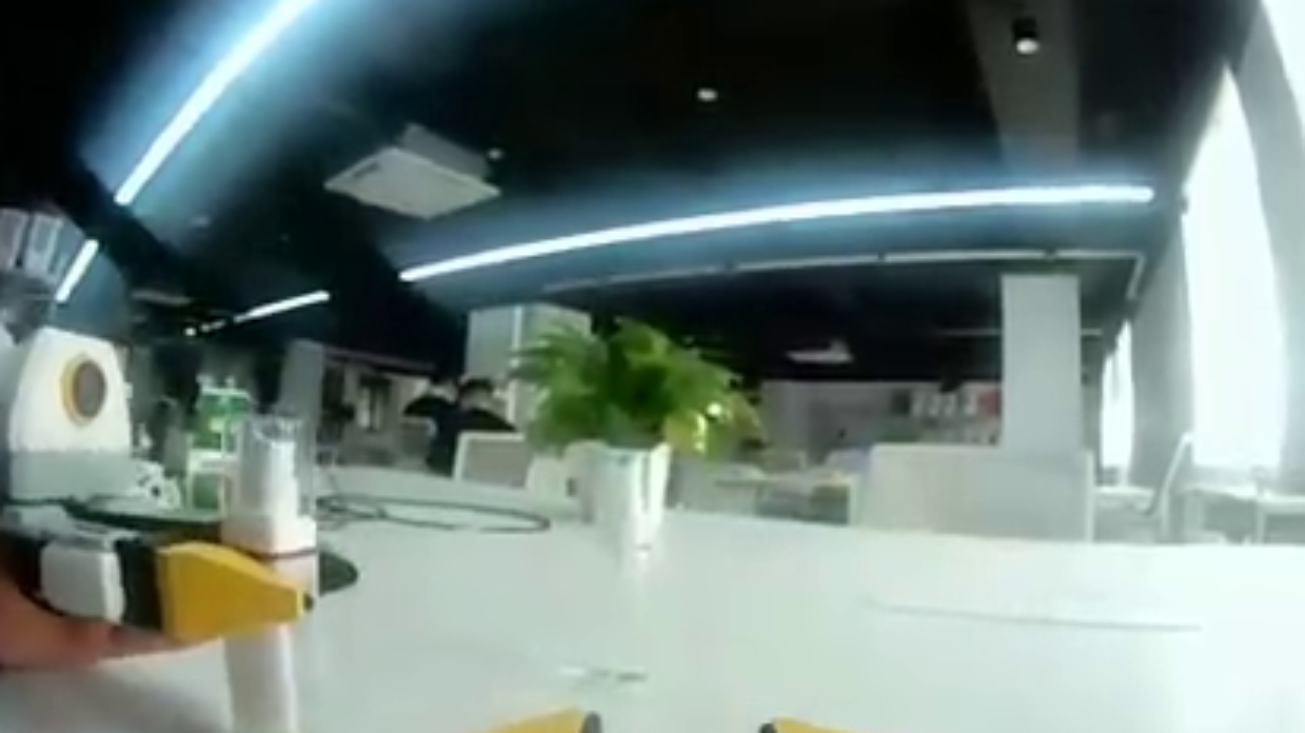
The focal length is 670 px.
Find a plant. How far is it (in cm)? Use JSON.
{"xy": [630, 383], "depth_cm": 94.7}
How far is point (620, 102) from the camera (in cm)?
316.1
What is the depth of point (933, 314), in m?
5.357
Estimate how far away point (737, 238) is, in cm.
463.5
